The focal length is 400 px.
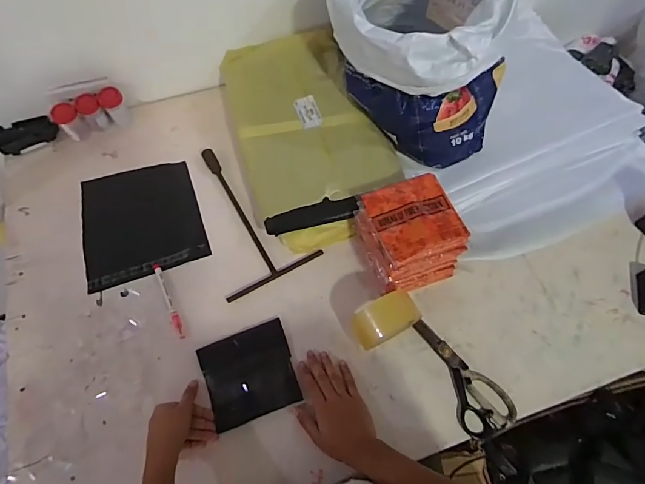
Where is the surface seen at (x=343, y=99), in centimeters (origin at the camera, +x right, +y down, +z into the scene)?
(4.0, -27.5, 77.6)

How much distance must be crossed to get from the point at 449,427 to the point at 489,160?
1.629ft

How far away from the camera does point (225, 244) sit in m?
0.718

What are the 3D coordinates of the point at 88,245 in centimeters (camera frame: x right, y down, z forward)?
(-42.0, 0.7, 72.3)

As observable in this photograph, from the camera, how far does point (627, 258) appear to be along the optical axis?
714 mm

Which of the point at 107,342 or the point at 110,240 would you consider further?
the point at 110,240

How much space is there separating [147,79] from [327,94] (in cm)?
37.6

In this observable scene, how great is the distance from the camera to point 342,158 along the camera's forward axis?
2.401ft

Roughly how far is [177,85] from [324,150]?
1.258 ft

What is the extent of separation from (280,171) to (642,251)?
65.8 centimetres

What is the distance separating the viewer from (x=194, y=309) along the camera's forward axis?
0.666m

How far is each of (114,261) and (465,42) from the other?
660 mm

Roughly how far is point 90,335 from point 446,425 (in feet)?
1.876

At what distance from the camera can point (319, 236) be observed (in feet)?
2.352

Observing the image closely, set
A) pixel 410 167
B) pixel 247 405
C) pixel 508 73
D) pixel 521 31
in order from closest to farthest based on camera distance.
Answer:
1. pixel 247 405
2. pixel 410 167
3. pixel 508 73
4. pixel 521 31

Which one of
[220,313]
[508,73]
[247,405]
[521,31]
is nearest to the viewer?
[247,405]

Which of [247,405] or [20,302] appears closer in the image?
[247,405]

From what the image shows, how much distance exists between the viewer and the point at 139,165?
0.794 m

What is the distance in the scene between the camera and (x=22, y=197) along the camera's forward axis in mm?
764

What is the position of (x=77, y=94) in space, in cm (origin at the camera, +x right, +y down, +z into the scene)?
(-47.9, -28.7, 78.8)

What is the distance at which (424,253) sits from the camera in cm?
60.0

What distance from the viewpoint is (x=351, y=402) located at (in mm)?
590
